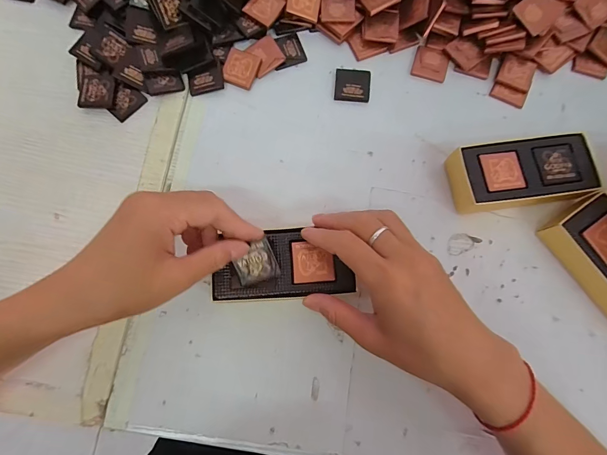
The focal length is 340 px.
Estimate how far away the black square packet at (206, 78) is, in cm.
33.4
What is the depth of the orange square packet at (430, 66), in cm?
34.7
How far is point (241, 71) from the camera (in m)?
0.34
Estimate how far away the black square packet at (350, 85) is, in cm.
34.1
